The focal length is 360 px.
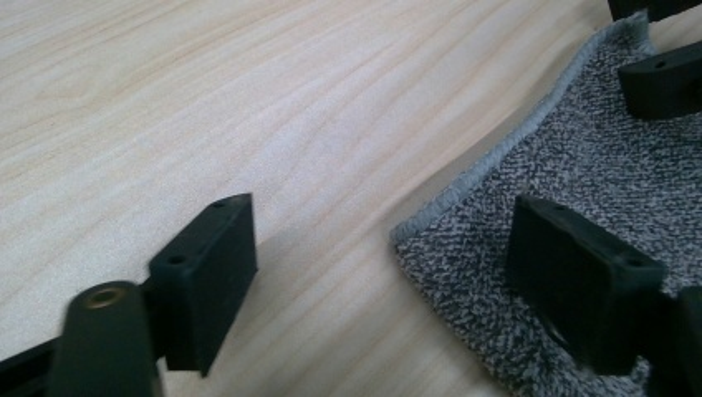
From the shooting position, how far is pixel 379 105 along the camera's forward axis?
5.43 inches

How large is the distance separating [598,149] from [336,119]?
9.0 cm

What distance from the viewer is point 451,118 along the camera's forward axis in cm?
14.0

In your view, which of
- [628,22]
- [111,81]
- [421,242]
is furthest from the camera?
[628,22]

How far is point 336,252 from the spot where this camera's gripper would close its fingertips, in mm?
17

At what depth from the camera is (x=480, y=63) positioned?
0.152 m

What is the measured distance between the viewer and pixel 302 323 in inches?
4.19

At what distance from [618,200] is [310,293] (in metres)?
0.100

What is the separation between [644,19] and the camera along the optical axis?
0.148m

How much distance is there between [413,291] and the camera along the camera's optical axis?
4.49 inches

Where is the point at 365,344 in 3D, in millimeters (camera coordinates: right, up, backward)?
(4, -43, -107)

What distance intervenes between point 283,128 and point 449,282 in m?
0.077

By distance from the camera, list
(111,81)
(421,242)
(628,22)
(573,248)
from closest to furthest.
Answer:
(573,248) → (421,242) → (111,81) → (628,22)

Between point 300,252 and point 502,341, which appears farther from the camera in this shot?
point 300,252

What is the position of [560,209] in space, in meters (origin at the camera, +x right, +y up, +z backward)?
(0.049, -0.002, -0.084)

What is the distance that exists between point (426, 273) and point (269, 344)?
5.0cm

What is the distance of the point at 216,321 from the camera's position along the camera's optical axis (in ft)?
0.236

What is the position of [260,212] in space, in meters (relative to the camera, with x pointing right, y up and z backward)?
(-0.029, -0.004, -0.117)

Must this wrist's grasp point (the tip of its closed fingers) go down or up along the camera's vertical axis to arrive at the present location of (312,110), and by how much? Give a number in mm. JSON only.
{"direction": "up", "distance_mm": 40}

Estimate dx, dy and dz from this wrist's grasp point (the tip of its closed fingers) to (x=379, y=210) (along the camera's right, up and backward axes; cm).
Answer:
(0.0, 0.3, -0.9)

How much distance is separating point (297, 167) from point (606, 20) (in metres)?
0.169

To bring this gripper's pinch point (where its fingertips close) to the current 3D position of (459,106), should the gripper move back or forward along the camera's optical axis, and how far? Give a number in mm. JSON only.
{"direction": "forward", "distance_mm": 29}

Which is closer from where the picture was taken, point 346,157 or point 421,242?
point 421,242

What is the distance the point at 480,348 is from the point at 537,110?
8.3 centimetres

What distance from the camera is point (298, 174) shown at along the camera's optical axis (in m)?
0.123

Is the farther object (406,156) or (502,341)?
(406,156)

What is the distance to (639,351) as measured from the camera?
0.064 meters
